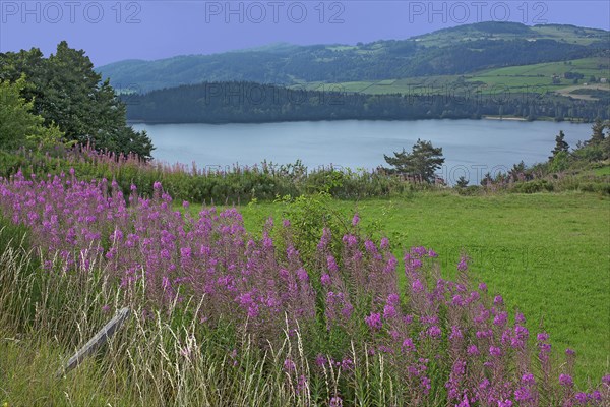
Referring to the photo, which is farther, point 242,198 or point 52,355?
point 242,198

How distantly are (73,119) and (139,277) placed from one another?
24.7 meters

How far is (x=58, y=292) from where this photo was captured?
5352mm

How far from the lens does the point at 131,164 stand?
15703mm

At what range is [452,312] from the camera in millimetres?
3980

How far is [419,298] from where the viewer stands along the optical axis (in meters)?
4.09

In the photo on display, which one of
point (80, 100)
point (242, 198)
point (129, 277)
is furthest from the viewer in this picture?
point (80, 100)

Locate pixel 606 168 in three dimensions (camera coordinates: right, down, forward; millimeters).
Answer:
(18937, -2204, 40000)

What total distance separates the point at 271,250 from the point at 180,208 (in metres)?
9.37

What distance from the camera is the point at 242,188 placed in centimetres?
1591

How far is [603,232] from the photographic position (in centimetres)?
1356

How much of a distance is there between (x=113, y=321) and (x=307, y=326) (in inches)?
49.9

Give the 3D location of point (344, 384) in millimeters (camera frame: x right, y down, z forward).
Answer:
(243, 1119, 3949)

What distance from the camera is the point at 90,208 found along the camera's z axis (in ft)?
24.1

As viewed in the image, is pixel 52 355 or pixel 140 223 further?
pixel 140 223

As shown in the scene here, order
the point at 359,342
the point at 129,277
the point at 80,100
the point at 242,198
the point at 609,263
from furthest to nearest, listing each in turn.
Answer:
the point at 80,100 > the point at 242,198 > the point at 609,263 > the point at 129,277 > the point at 359,342

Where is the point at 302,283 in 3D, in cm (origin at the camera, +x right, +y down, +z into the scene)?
(-2, 53, 425)

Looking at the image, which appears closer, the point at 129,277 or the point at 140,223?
the point at 129,277

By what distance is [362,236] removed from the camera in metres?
6.27

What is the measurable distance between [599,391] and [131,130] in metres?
30.9

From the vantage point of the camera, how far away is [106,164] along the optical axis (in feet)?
50.4

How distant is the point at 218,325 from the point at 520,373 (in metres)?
1.93

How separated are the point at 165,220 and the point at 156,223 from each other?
0.56m
